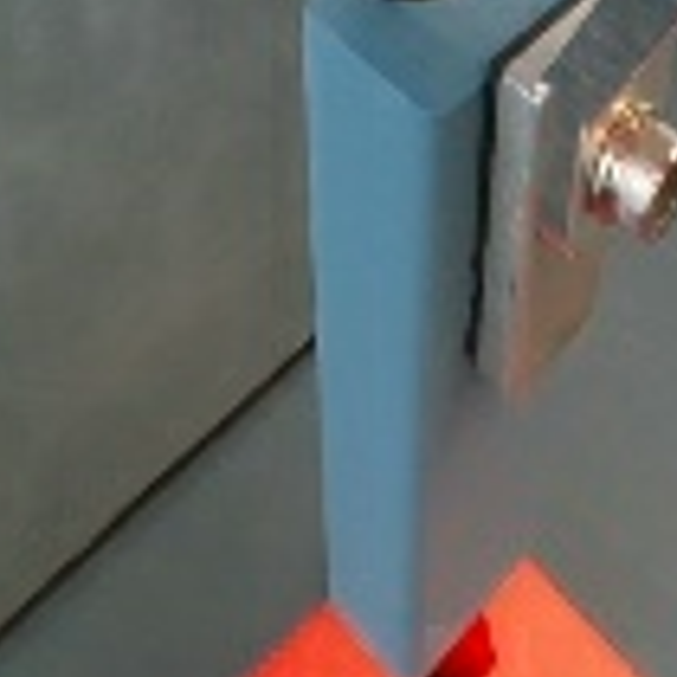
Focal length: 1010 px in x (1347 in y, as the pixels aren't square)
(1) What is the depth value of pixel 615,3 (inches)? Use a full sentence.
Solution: The camera sees pixel 615,3 at a depth of 4.5 in.
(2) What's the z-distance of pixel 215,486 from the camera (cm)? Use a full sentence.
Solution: The camera is separated from pixel 215,486 by 46.8 cm.
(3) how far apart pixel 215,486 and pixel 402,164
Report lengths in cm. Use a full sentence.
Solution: Taking depth into account, pixel 215,486 and pixel 402,164 are 35.6 cm apart.
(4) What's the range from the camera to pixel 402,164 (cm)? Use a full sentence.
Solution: Pixel 402,164 is at a depth of 12.4 cm.
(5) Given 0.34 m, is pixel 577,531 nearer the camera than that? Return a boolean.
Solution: false
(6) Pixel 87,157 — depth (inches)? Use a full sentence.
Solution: The camera is separated from pixel 87,157 by 17.9 in.
